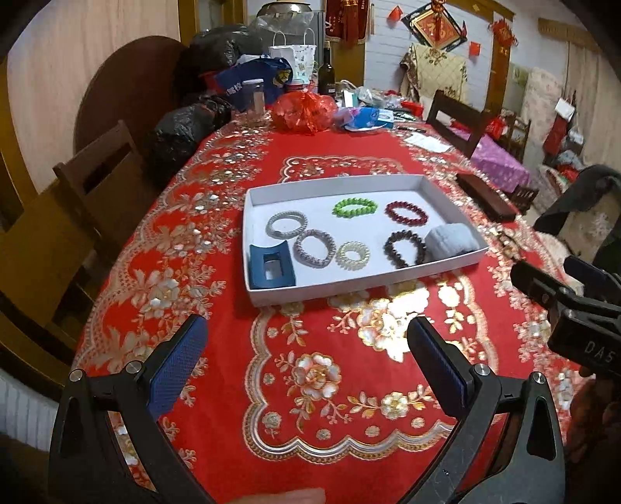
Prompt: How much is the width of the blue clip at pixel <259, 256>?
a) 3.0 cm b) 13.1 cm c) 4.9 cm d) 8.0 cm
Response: c

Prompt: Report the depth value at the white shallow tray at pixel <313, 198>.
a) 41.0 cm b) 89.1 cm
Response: a

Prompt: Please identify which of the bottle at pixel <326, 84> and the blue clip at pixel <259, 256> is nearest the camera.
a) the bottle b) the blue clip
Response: b

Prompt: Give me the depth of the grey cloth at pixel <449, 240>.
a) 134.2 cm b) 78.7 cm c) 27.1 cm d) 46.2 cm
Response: c

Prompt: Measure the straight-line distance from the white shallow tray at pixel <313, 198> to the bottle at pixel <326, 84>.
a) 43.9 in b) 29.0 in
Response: b

